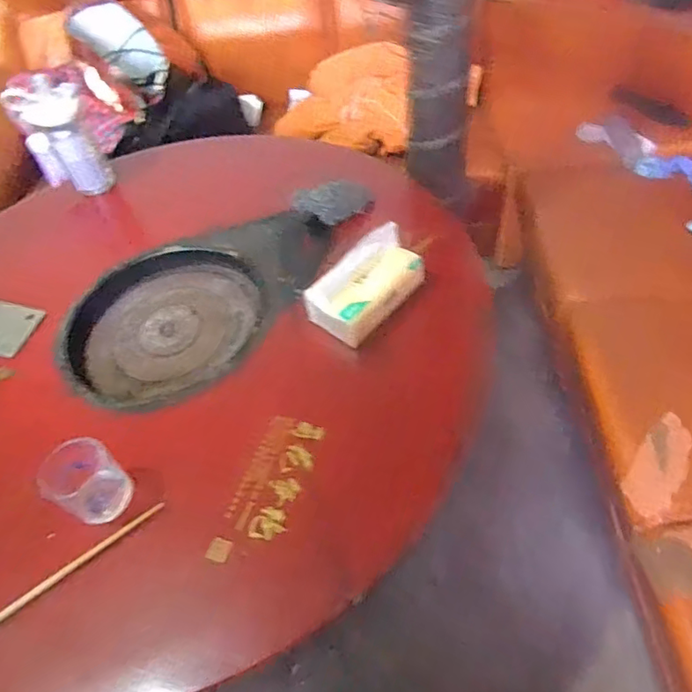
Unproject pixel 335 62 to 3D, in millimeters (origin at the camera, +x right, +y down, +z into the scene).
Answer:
(-26, -834, 1530)

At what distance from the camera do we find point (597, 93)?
139.7 cm

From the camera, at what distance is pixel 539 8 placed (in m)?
1.382

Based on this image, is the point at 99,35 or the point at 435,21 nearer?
the point at 435,21

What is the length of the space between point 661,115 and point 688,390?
0.679 m

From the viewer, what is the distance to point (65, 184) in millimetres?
1025

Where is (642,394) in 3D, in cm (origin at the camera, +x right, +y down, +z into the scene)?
(67.5, 9.8, 126.1)

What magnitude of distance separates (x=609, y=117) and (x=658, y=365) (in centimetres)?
65.4

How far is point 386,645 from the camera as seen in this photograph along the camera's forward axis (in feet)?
3.655

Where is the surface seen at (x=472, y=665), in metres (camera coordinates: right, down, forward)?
(0.242, 0.584, 1.117)

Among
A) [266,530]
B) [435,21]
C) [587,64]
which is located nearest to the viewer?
[266,530]

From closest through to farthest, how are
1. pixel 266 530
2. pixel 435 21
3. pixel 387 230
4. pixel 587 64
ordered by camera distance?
pixel 266 530, pixel 387 230, pixel 435 21, pixel 587 64

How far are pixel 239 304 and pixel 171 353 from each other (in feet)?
0.428

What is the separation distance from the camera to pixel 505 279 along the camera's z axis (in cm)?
151.3

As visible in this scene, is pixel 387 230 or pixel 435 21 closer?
pixel 387 230

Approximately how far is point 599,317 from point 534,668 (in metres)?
0.764

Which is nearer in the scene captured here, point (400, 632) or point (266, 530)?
point (266, 530)

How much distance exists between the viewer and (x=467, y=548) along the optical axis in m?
1.192

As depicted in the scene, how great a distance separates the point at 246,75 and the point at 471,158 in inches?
27.44

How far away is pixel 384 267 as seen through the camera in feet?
2.472

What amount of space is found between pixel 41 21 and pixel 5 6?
0.270 feet

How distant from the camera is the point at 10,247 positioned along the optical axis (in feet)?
3.319

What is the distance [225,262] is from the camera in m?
0.916
